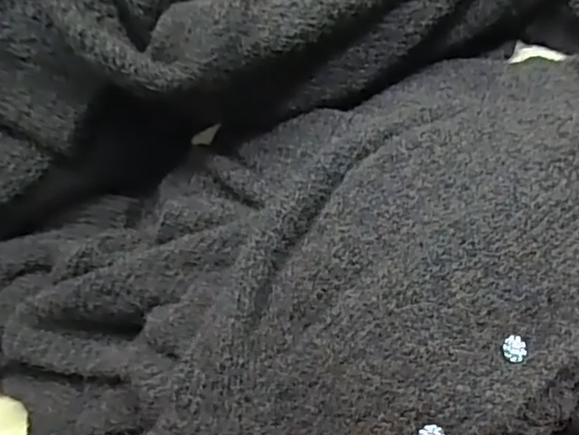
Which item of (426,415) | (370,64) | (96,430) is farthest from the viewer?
(370,64)

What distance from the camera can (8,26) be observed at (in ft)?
1.70

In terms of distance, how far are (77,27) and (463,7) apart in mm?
306

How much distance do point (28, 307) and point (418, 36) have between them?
389mm

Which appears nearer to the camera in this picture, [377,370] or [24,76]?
[377,370]

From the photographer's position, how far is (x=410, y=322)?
0.32m

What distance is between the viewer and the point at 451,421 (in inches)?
11.61

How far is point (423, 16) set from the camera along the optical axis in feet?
1.66

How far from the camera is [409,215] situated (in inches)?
13.96

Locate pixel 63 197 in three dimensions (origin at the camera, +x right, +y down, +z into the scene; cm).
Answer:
(-19.5, -1.2, 58.1)

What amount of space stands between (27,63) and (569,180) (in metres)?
0.42

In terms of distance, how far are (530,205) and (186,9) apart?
0.28m

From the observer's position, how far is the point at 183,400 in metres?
0.37

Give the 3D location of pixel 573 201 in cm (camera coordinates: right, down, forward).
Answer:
(16.9, -1.0, 33.5)

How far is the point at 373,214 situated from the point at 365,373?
0.10 meters

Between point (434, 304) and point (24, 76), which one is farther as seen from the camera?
point (24, 76)

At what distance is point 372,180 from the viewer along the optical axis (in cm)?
37.8

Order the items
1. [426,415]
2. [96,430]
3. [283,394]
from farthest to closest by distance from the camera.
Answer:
[96,430] > [283,394] > [426,415]

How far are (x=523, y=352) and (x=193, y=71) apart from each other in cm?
29.4

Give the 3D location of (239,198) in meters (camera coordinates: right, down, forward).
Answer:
(-0.036, -0.012, 0.498)

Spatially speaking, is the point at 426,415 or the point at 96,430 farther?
the point at 96,430

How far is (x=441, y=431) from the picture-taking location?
0.30 metres

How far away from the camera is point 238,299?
372 millimetres
